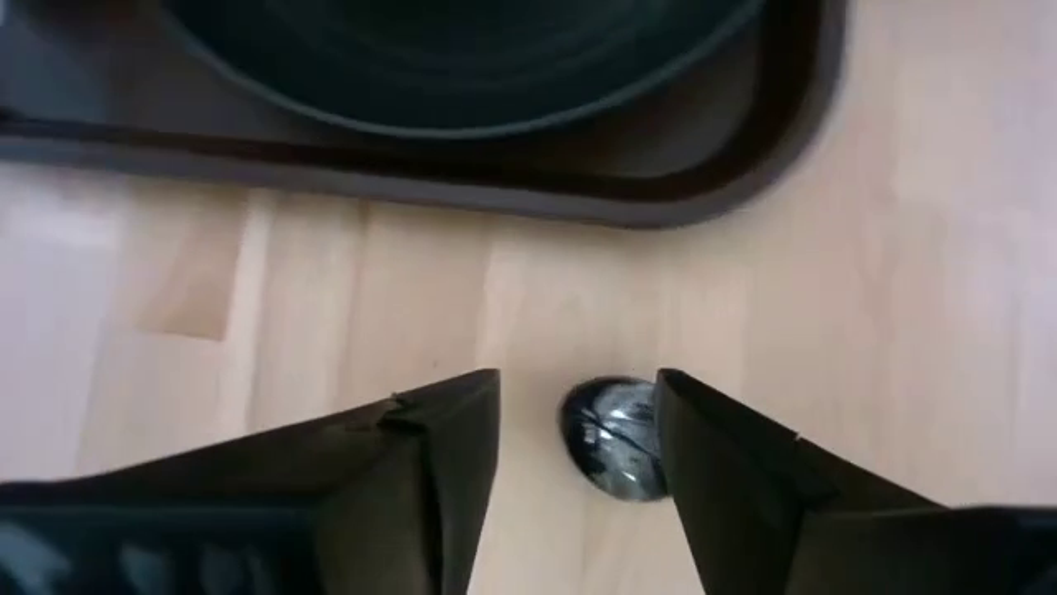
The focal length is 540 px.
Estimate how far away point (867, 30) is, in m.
0.19
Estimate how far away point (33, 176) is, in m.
0.20
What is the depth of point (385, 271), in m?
0.19
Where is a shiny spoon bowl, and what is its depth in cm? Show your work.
Pixel: (613, 438)
Edge pixels: (604, 376), (618, 498)
Apparent span = sqrt((618 - 604)^2 + (498 - 376)^2) = 123 px
Real span ≈ 4.0 cm
Distance = focal length * real span / apparent span = 540 * 4.0 / 123 = 17.6 cm
